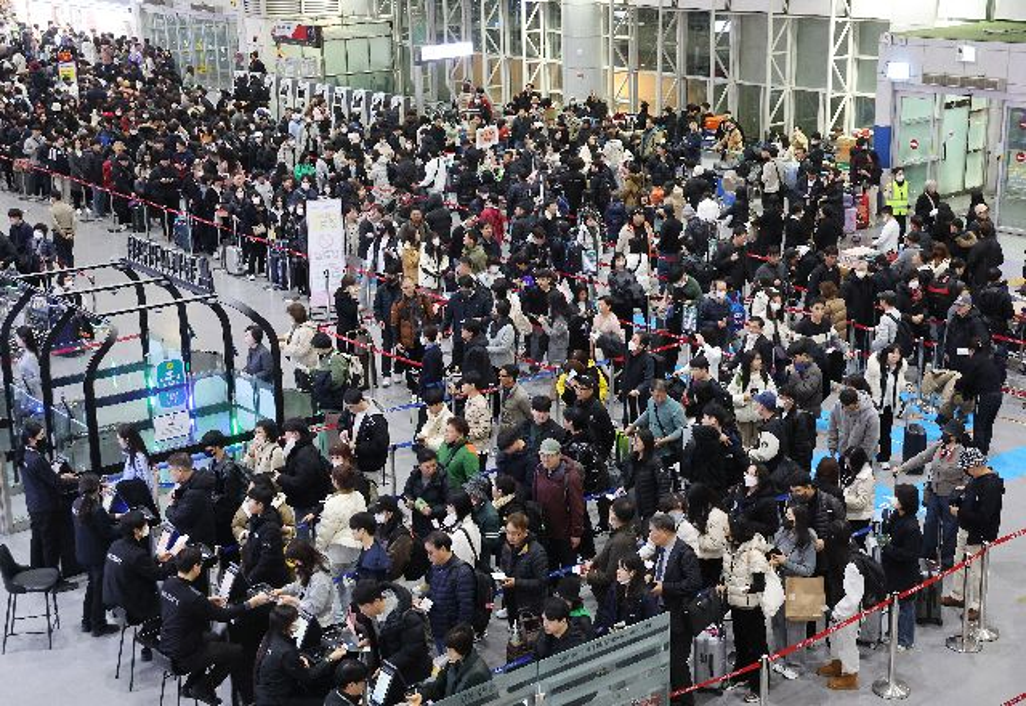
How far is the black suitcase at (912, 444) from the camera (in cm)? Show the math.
Edges: (907, 423), (907, 460)
Physical span ≈ 37.3 cm
Span in pixels = 460 − 423 = 37 px
Focal length ≈ 1570 px
Distance = focal length × physical span / span in pixels = 1570 × 37.3 / 37 = 1582.7 cm
